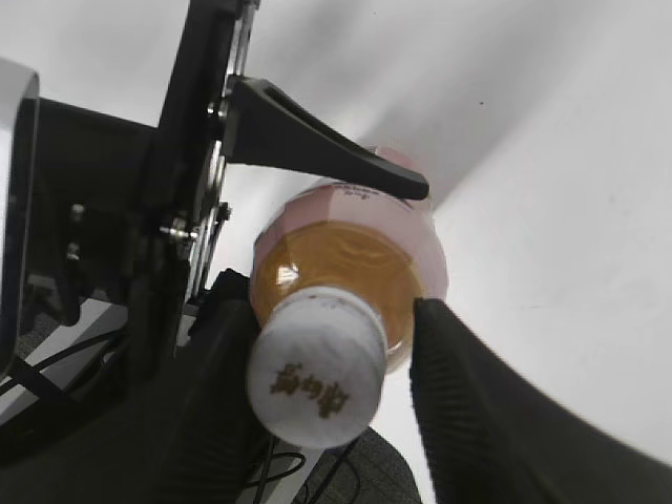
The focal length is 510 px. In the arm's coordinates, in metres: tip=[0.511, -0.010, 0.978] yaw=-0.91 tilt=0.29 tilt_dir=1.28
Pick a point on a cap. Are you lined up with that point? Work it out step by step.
Cap: pixel (314, 370)
Spot straight below the gripper: (333, 340)
Error right in the picture ~ 0.000 m
Error up in the picture ~ 0.005 m (measured parallel to the ground, though from here the point appears below the landing spot)
Picture right, in the arm's axes = (cos(yaw), sin(yaw)) = (cos(-0.91), sin(-0.91)) = (0.614, -0.790)
Picture up, in the arm's axes = (-sin(yaw), cos(yaw)) = (0.790, 0.614)
Move = error right * picture right + error up * picture up = 0.000 * (0.614, -0.790) + 0.005 * (0.790, 0.614) = (0.004, 0.003) m
New position = tip + move = (0.511, -0.010) + (0.004, 0.003) = (0.515, -0.007) m
Length of the move = sqrt(0.004**2 + 0.003**2) = 0.005 m
Lined up (within 0.02 m)? 0.005 < 0.02, so yes
